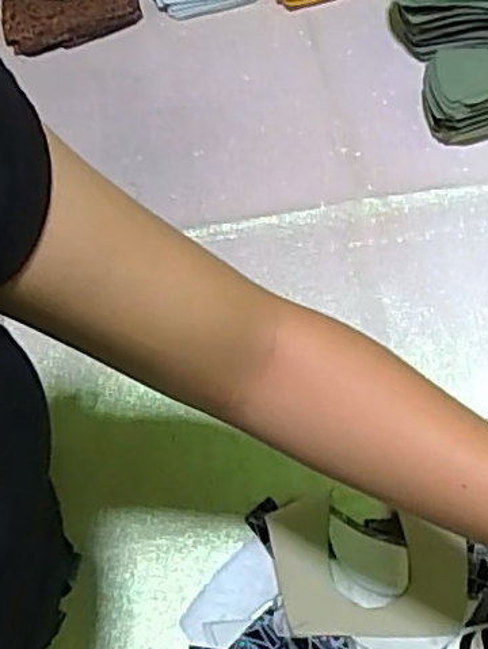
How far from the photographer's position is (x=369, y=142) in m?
0.720

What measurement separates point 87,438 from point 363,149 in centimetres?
36.2

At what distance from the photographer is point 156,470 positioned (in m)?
0.606

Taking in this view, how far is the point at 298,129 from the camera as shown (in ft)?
2.414

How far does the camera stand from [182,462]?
23.92 inches

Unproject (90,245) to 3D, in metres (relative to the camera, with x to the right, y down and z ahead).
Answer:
(-0.057, -0.030, 0.292)

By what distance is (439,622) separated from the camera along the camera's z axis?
52.4 cm

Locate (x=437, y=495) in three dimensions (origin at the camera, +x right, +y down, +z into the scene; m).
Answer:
(0.087, 0.076, 0.341)

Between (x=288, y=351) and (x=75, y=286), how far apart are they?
11.3 centimetres

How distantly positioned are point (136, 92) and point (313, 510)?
0.445 metres

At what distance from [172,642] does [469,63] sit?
0.542 metres

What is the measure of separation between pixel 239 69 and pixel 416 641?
0.550 m

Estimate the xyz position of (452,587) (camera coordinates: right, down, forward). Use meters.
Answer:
(0.146, 0.184, 0.536)

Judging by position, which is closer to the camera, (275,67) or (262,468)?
(262,468)

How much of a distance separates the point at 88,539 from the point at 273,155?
0.379 meters

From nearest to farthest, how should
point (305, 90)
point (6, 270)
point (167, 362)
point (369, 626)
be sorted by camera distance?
point (6, 270), point (167, 362), point (369, 626), point (305, 90)

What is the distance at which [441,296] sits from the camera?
2.148 ft

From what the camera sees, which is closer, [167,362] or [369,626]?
[167,362]

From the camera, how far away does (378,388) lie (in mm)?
355

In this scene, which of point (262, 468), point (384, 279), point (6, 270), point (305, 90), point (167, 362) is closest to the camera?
point (6, 270)

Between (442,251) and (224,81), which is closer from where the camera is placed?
(442,251)

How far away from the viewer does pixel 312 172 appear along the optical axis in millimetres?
717

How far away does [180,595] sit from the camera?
572 millimetres
